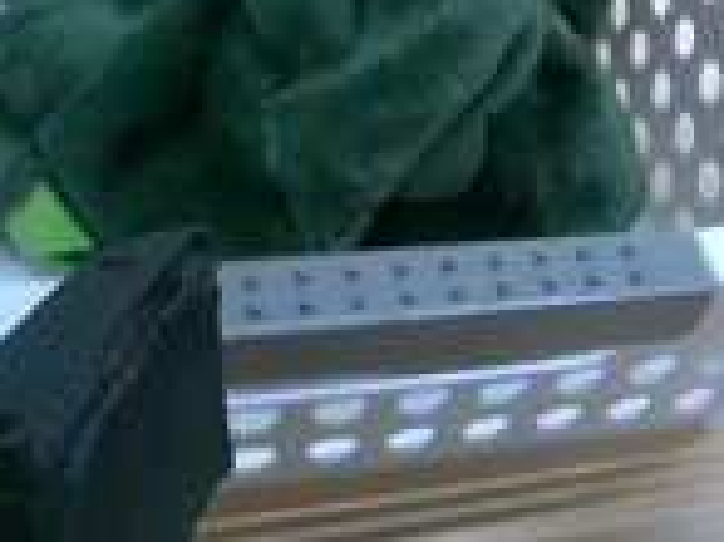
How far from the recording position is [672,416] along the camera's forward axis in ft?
0.679

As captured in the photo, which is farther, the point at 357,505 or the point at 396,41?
the point at 357,505

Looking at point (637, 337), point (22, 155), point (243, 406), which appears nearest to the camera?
point (637, 337)

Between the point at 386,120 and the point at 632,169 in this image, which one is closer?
the point at 386,120

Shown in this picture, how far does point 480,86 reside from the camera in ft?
0.587

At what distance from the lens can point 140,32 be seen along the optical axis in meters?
0.195

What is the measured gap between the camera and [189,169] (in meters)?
0.198

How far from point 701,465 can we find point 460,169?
0.078m

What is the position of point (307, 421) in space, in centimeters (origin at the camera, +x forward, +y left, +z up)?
(17.8, 0.8, -2.5)

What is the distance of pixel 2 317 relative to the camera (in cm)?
13.0

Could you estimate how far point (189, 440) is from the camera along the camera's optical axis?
92 millimetres

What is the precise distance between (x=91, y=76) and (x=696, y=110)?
0.397ft

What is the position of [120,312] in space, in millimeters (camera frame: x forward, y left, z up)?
(83, 18, -3)

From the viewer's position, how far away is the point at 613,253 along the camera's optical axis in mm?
144

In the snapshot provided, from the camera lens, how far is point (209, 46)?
19.4 centimetres

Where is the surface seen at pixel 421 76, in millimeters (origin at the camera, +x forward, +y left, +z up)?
(175, -10, 32)

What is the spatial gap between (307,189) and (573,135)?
57mm

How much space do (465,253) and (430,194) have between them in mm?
62

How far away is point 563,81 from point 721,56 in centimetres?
3.4

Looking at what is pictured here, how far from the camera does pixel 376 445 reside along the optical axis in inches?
7.51

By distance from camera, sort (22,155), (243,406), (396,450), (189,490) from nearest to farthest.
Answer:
(189,490), (243,406), (396,450), (22,155)

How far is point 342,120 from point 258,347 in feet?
0.176

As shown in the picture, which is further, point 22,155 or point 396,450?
point 22,155
